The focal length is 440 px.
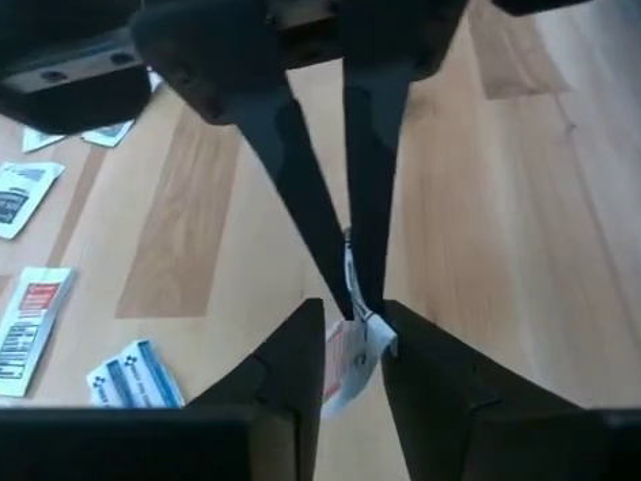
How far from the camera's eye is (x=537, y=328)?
160 millimetres

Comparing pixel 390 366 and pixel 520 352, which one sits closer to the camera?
pixel 390 366

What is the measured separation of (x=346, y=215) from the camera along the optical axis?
205 mm

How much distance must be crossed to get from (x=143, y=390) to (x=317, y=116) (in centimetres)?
16.3

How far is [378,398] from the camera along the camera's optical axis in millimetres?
158

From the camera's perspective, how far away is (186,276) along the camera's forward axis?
20.5cm

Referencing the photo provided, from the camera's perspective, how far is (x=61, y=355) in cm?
19.6

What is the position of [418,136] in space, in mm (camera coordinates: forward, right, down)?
(222, 49, -52)

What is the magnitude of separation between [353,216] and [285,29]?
4.6cm

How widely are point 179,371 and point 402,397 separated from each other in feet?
0.400

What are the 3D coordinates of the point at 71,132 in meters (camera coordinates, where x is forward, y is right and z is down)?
(0.147, -0.084, -0.037)

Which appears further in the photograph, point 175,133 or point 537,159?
point 175,133

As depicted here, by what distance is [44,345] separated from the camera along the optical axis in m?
0.201

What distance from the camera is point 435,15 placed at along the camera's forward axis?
0.104 m

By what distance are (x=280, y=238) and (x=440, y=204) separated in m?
0.074

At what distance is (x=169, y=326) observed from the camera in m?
0.192

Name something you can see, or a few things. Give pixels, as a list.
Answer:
- packet [355,345]

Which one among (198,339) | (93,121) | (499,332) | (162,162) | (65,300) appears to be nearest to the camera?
(93,121)
